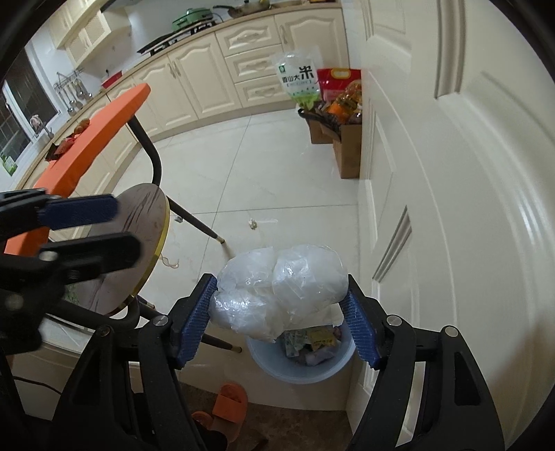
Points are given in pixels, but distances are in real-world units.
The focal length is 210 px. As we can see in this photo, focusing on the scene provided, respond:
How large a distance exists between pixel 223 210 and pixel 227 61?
42.05 inches

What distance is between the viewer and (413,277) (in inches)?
8.48

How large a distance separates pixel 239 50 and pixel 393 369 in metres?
1.60

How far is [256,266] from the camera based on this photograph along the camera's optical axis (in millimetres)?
114

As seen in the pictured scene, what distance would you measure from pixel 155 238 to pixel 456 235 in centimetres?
46.3

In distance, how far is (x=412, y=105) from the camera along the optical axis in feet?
0.56

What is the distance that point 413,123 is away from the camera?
0.588ft

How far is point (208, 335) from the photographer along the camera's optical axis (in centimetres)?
53.3

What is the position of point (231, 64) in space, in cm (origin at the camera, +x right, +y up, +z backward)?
(-29.6, 110.5, -115.8)

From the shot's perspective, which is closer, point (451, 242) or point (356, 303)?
point (356, 303)

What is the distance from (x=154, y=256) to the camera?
366 millimetres

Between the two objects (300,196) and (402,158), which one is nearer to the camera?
(402,158)

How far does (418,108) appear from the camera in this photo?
0.16 m

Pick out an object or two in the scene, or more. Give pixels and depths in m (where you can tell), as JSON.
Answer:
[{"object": "orange table", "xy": [114, 104]}, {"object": "white floor tiles", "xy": [252, 224], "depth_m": 0.927}, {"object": "crumpled clear plastic bag wad", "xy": [280, 288]}, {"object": "round pale-blue plastic waste bin", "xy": [277, 373], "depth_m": 0.386}, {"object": "white panelled door", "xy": [451, 173], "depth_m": 0.116}]

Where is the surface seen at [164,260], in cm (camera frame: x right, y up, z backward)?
(-52.5, -17.3, -91.2)

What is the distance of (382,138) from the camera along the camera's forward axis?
35.8cm

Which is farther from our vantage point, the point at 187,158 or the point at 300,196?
the point at 187,158

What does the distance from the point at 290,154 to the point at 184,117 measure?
43.05 inches
